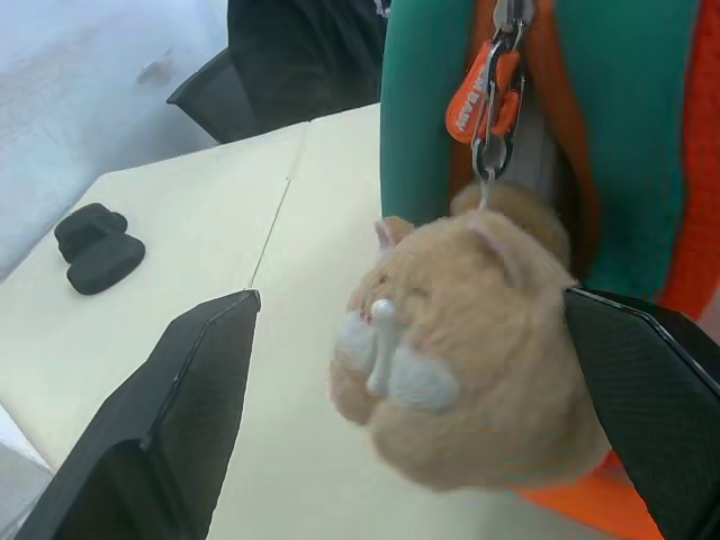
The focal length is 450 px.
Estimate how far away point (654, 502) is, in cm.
7.0
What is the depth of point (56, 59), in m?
0.69
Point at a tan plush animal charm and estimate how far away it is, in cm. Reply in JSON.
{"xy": [473, 360], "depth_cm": 9.1}
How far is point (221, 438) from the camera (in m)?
0.07
